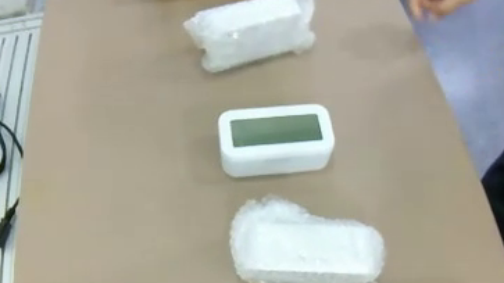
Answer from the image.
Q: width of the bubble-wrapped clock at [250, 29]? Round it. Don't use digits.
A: three inches
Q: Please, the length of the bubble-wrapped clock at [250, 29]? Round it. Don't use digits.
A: six inches
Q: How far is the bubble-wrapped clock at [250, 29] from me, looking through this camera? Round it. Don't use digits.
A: twenty-six inches
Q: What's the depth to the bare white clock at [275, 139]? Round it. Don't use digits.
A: twenty-four inches
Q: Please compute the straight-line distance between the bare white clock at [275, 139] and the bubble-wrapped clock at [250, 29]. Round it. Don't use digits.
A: six inches
